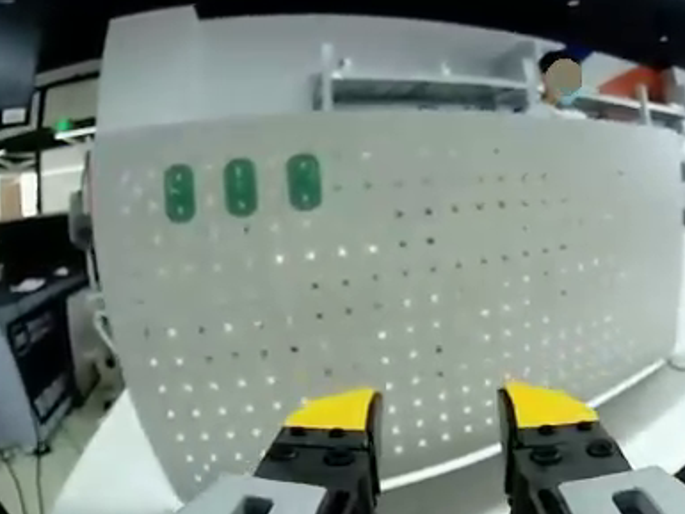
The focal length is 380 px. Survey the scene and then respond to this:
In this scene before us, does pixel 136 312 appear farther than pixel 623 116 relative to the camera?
No

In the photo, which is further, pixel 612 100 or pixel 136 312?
pixel 612 100

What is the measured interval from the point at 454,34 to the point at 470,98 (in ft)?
2.267

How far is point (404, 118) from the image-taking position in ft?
0.997

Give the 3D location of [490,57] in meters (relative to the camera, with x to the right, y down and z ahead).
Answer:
(1.252, -1.777, 2.841)

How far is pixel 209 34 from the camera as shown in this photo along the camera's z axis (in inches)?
97.85

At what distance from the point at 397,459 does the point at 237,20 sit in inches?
122.36

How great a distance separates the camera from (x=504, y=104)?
9.087ft

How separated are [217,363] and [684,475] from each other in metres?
0.395

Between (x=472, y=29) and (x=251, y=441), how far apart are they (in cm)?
349.6

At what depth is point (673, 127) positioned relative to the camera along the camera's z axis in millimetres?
3028

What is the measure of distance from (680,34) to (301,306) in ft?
15.305

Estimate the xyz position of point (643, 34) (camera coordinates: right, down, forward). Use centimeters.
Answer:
(299.5, -229.2, 246.1)

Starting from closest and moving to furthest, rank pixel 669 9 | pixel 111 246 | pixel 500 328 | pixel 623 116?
1. pixel 111 246
2. pixel 500 328
3. pixel 669 9
4. pixel 623 116

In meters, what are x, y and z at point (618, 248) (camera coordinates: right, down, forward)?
(0.326, -0.003, 0.365)

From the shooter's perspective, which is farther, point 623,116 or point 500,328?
point 623,116

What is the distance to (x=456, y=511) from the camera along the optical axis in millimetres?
295

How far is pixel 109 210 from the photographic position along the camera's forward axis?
27.3 cm

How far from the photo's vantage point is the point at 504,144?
32.2cm

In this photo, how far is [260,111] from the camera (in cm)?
265.8

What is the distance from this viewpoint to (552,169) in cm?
33.5

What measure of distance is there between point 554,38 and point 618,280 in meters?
3.660

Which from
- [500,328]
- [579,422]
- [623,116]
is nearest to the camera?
[579,422]
